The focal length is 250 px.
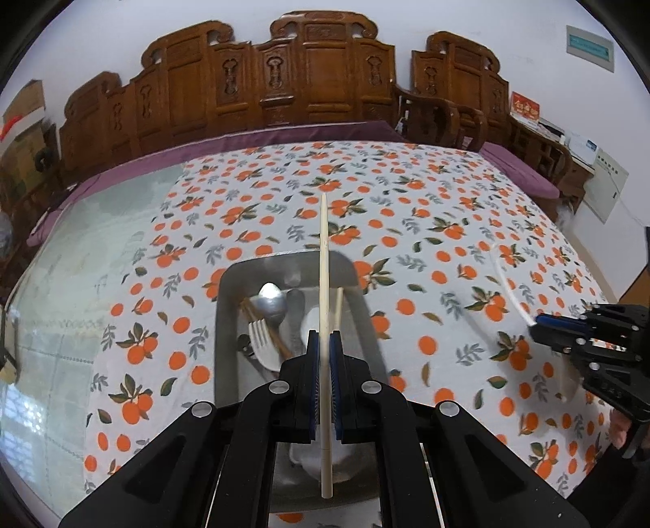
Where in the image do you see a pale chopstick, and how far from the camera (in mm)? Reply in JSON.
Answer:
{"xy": [324, 284], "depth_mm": 142}

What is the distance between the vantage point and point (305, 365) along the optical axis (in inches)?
3.70

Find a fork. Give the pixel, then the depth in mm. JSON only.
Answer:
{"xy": [260, 333], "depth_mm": 208}

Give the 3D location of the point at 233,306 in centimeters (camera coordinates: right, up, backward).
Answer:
(-9.1, -3.0, -23.7)

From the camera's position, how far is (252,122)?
100.5 cm

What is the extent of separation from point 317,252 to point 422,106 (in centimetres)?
90.8

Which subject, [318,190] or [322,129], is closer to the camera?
[318,190]

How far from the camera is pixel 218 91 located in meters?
0.882

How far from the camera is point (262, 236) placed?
1.075 feet

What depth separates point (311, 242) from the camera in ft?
1.053

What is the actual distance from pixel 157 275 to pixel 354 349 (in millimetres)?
269

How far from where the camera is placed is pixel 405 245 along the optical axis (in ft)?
1.044

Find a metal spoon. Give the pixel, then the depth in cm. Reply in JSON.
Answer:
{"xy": [270, 297], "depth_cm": 24.6}

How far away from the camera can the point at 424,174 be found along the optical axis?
464 millimetres

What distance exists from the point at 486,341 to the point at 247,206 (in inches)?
15.08

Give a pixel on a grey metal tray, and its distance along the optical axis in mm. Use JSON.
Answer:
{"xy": [228, 284], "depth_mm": 220}

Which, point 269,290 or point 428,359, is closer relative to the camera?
point 428,359

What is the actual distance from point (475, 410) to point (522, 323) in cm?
13.8

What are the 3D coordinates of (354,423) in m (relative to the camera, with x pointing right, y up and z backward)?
(0.009, -0.044, -0.065)

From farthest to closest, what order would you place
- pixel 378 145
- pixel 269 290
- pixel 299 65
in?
pixel 299 65
pixel 378 145
pixel 269 290

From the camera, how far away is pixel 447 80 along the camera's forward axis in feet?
3.029
